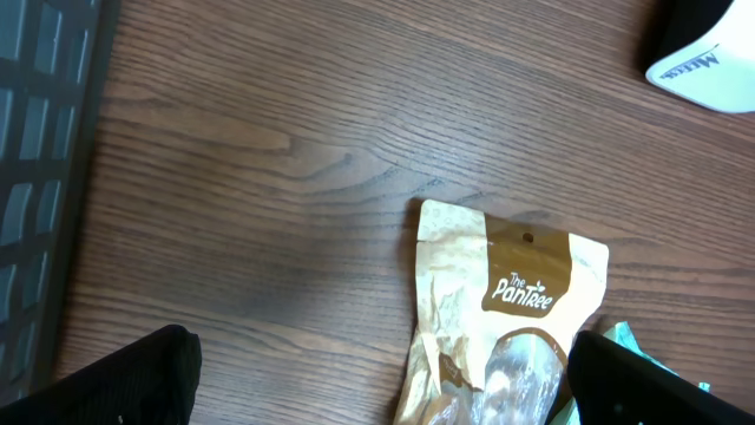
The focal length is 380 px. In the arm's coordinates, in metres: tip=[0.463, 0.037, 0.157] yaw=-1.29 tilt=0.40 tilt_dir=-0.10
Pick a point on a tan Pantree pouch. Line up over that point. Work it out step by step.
Tan Pantree pouch: at (512, 276)
Going straight down, the gripper lands at: (340, 242)
Gap right in the image ≈ 0.103 m
Gap up in the image ≈ -0.016 m
Image right, in the arm's axes = (cos(yaw), sin(yaw)) = (cos(-1.29), sin(-1.29)) = (0.277, -0.961)
Image up, in the arm's axes = (-sin(yaw), cos(yaw)) = (0.961, 0.277)
Move = gap right · image right + gap up · image up = 0.103 · (0.277, -0.961) + (-0.016) · (0.961, 0.277) = (0.013, -0.103) m
Target = tip + move = (0.463, 0.037) + (0.013, -0.103) = (0.476, -0.066) m
Length of the move = √(0.013² + (-0.103)²) = 0.104 m
Lined up before moving (within 0.02 m)? 0.104 ≥ 0.02, so no
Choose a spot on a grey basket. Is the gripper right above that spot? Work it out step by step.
Grey basket: at (56, 31)
Going straight down, the gripper lands at: (340, 242)
Gap right in the image ≈ -0.123 m
Gap up in the image ≈ 0.102 m
Image right, in the arm's axes = (cos(yaw), sin(yaw)) = (cos(-1.29), sin(-1.29)) = (0.277, -0.961)
Image up, in the arm's axes = (-sin(yaw), cos(yaw)) = (0.961, 0.277)
Move = gap right · image right + gap up · image up = -0.123 · (0.277, -0.961) + 0.102 · (0.961, 0.277) = (0.064, 0.146) m
Target = tip + move = (0.463, 0.037) + (0.064, 0.146) = (0.527, 0.183) m
Length of the move = √(0.064² + 0.146²) = 0.159 m
Lined up (within 0.02 m)? 0.159 ≥ 0.02, so no
